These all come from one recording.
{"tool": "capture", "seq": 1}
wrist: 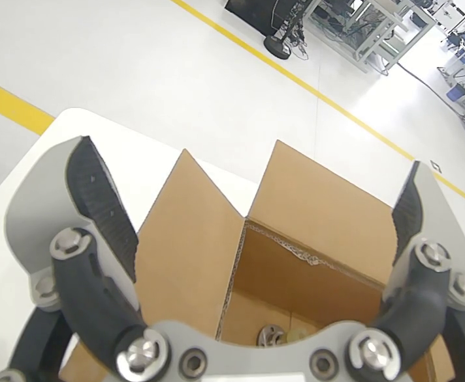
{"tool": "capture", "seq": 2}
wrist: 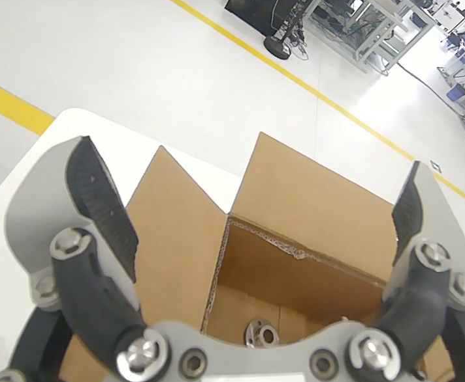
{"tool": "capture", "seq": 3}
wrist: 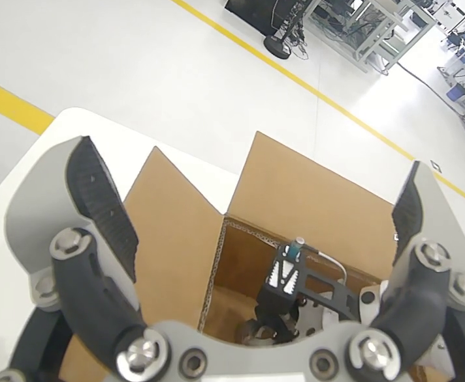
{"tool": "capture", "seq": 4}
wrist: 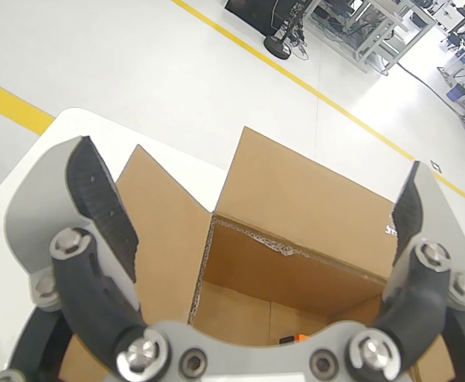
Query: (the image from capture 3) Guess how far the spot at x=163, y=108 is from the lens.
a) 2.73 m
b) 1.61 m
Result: b
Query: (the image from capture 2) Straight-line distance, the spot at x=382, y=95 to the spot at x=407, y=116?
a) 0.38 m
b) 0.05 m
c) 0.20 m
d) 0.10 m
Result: a
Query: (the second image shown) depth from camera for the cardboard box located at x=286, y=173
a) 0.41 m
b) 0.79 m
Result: a
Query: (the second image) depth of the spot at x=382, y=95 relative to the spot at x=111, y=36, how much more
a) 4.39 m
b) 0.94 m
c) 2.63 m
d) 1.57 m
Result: d
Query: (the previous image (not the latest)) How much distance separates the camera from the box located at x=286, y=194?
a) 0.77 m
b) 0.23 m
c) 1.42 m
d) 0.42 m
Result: d
